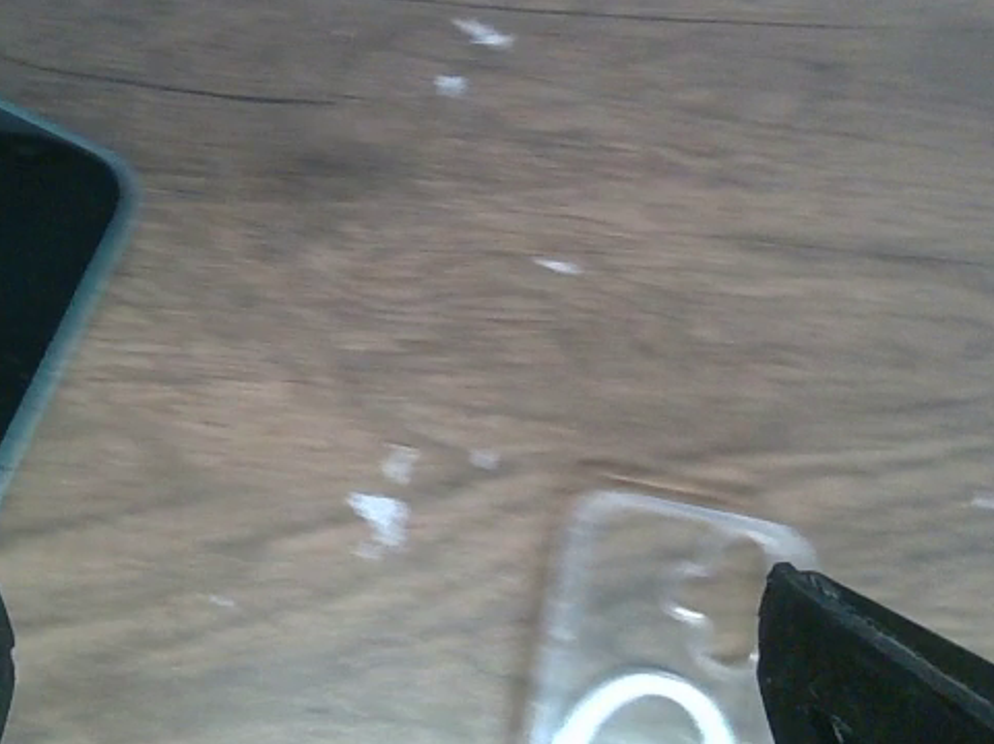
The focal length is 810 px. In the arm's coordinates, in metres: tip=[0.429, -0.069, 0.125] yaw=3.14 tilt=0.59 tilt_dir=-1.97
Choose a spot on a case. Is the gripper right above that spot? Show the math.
Case: pixel (658, 654)
Spot straight below the gripper: (270, 514)
Offset right in the image ≈ 0.111 m
Offset up in the image ≈ -0.044 m
Image right, in the arm's axes = (cos(yaw), sin(yaw)) = (cos(3.14), sin(3.14)) = (-1.000, 0.002)
Image up, in the arm's axes = (-sin(yaw), cos(yaw)) = (-0.002, -1.000)
Move = offset right × image right + offset up × image up = 0.111 × (-1.000, 0.002) + (-0.044) × (-0.002, -1.000) = (-0.111, 0.044) m
New position = tip + move = (0.429, -0.069) + (-0.111, 0.044) = (0.318, -0.025) m
Distance to move = √((-0.111)² + 0.044²) = 0.119 m
Lined up (within 0.02 m)? 0.119 ≥ 0.02, so no
